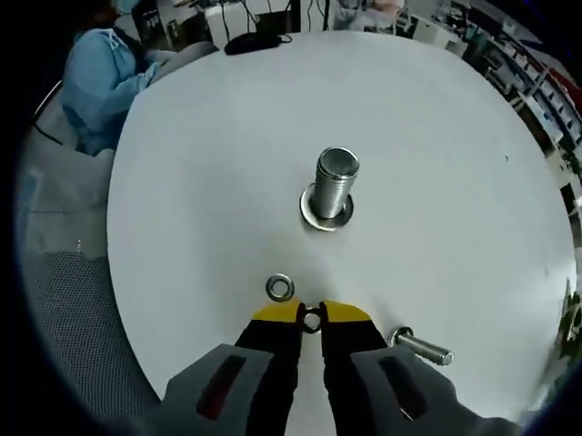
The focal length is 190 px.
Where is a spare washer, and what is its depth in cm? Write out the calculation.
Position in the image: (280, 289)
Endpoints: (265, 287), (294, 287)
Size in pixels = 294 − 265 = 29 px
True size ≈ 2.0 cm
Distance = focal length × true size ÷ size in pixels = 190 × 2.0 ÷ 29 = 13.1 cm
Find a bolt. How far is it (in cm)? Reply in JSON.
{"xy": [420, 346], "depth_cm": 7.8}
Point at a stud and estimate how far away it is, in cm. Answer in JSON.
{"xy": [332, 183], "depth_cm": 8.7}
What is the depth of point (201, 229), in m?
0.137
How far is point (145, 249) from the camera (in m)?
0.129
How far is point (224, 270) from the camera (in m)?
0.127
